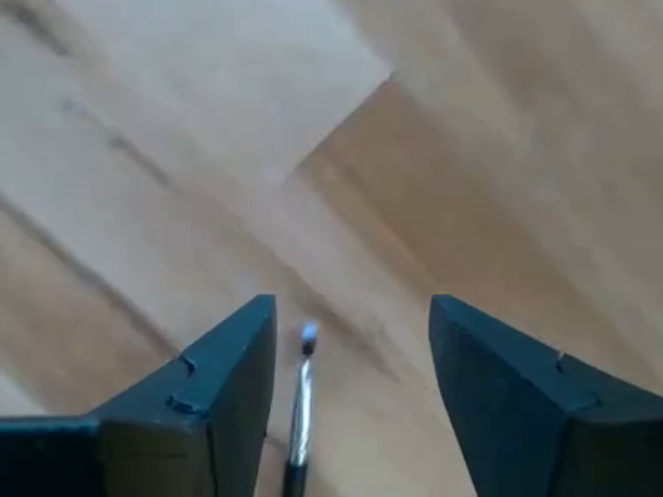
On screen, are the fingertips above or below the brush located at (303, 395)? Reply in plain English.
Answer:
The fingertips appear above the brush located at (303, 395) in the image.
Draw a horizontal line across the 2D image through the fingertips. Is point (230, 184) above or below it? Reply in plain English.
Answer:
In the 2D image, point (230, 184) is above the fingertips.
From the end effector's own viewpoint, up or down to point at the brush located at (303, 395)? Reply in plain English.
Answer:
In my own camera frame, to point at the brush located at (303, 395) I have to go down.
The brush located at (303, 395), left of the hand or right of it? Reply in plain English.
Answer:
With the gripper as reference, the brush located at (303, 395) sits to the left.
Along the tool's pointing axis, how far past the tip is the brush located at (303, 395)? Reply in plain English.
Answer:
Looking down the gripper's axis, the fingertips are behind the brush located at (303, 395) by 0.9cm.
